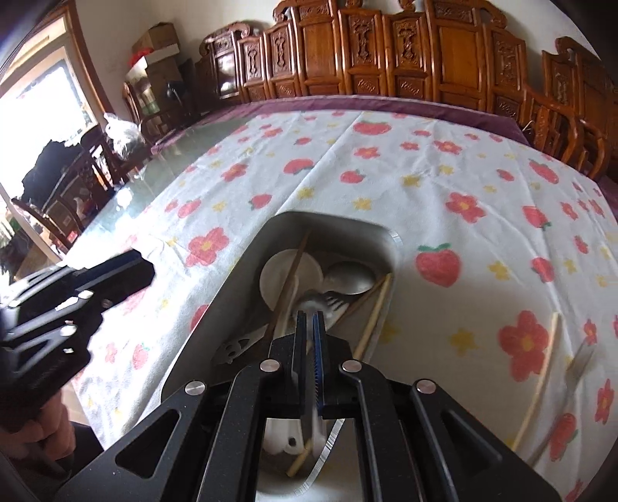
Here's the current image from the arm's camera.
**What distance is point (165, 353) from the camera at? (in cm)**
21.0

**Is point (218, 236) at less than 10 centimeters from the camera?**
no

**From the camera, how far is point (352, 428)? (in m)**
0.142

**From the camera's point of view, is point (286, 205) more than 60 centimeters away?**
no

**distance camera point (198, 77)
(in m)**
1.282

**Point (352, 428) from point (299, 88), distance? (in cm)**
144.5

